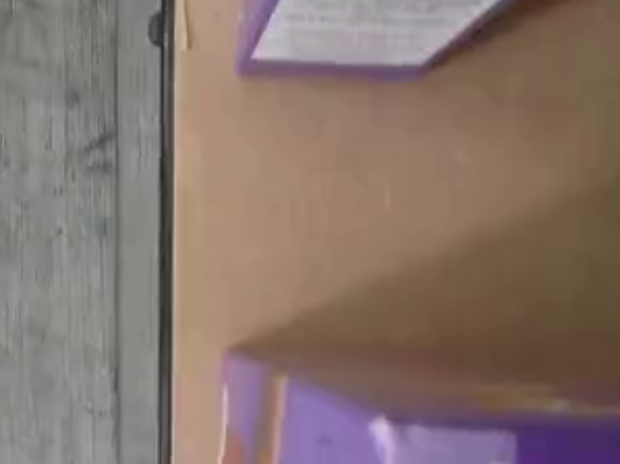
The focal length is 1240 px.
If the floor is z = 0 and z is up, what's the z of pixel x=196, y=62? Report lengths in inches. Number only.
2.7

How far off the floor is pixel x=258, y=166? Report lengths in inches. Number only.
2.7

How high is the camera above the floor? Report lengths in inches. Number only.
15.5

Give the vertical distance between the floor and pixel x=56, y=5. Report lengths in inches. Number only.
0.0

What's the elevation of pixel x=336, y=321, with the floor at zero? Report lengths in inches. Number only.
2.8

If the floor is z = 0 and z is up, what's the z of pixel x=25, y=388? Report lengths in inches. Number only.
0.0

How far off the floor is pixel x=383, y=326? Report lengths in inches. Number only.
2.8

